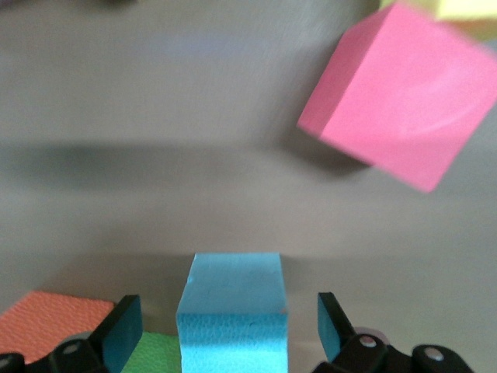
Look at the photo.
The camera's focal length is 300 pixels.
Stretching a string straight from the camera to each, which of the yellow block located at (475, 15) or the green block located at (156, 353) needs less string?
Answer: the yellow block
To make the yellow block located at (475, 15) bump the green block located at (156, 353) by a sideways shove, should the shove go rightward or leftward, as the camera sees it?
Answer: leftward
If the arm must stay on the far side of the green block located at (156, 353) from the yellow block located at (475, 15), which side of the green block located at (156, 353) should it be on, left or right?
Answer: left
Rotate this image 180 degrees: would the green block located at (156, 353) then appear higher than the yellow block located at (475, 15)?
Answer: yes
